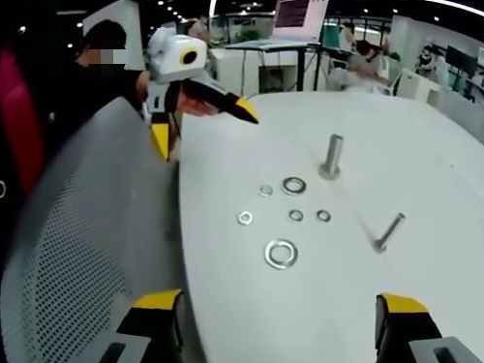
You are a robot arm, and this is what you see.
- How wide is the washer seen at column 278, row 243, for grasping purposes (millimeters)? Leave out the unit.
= 36
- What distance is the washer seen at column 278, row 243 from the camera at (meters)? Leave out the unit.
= 0.229
